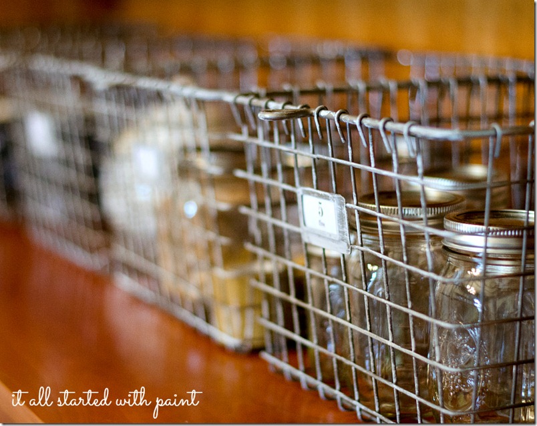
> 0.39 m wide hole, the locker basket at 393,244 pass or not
yes
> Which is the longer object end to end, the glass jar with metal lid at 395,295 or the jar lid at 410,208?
The bigger of the two, the glass jar with metal lid at 395,295 or the jar lid at 410,208, is the glass jar with metal lid.
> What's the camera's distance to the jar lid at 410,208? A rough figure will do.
The depth of the jar lid at 410,208 is 0.71 m.
